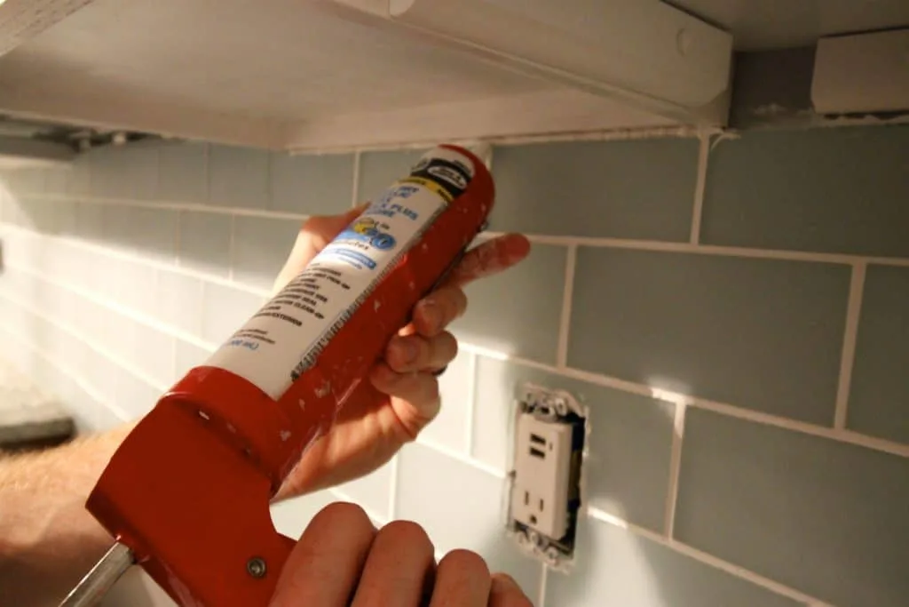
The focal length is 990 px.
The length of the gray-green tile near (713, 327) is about 14.2 cm.
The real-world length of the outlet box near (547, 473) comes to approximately 10.3 cm.
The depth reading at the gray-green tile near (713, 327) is 52.1 cm.
